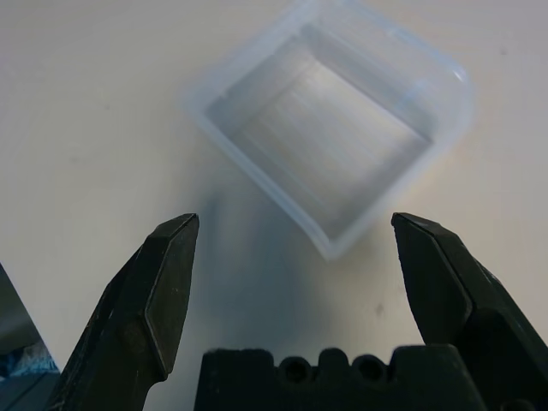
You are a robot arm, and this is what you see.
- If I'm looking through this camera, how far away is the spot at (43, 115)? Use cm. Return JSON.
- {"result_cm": 23.4}
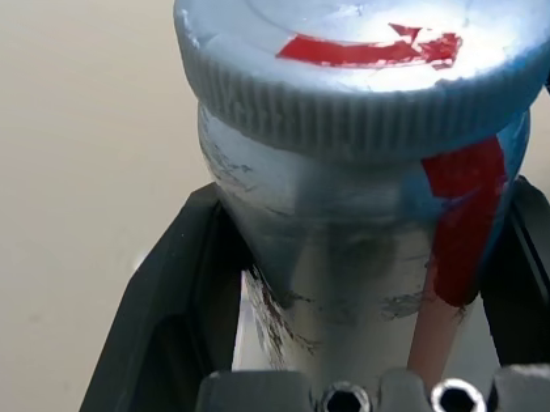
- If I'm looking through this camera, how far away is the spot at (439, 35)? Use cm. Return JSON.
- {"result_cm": 6.8}
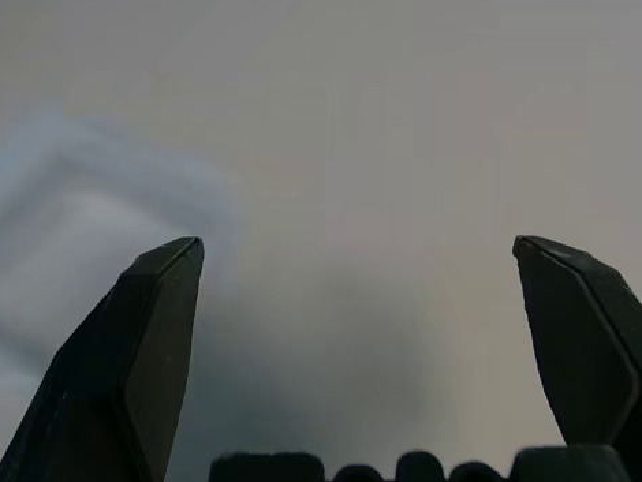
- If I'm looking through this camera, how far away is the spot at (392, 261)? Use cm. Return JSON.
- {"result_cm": 22.7}
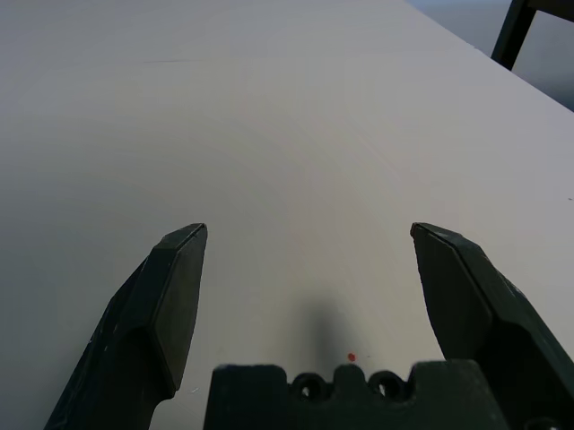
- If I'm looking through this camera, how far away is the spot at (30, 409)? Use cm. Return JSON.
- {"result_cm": 12.8}
